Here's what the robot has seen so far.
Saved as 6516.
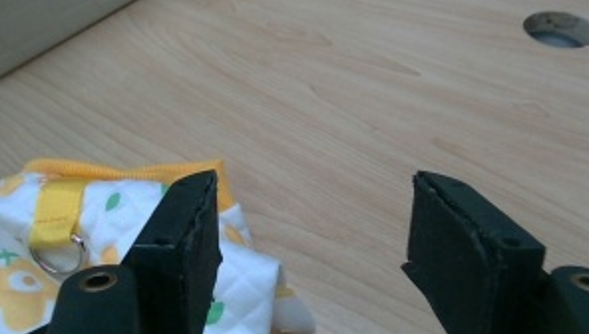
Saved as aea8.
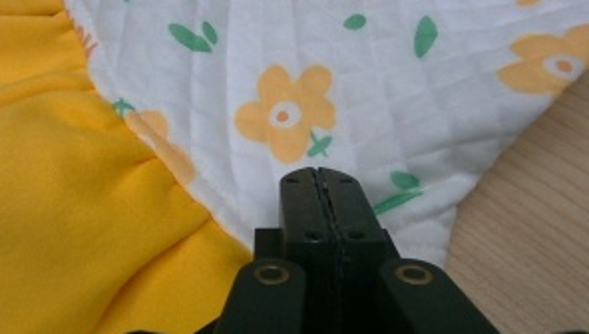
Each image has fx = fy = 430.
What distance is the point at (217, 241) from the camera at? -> 4.2 inches
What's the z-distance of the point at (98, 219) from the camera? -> 4.2 inches
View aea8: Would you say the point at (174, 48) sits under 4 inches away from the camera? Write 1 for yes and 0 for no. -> 0
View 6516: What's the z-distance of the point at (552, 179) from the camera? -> 9.3 inches
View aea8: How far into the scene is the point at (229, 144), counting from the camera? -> 4.7 inches
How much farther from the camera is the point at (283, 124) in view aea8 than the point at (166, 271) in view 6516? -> 2.1 inches
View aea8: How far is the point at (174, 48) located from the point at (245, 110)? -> 1.2 inches
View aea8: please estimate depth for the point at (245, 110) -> 4.9 inches
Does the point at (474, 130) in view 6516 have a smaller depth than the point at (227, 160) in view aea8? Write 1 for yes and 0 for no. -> 0
